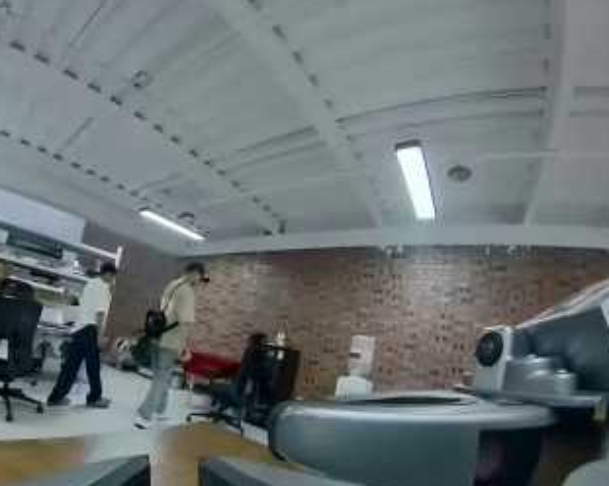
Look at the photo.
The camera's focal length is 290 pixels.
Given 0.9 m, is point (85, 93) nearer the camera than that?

Nope.

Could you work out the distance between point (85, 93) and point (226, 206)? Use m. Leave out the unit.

2.35

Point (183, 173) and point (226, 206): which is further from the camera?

point (226, 206)

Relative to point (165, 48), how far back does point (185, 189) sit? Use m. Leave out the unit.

1.90

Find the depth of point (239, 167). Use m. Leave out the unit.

3.24

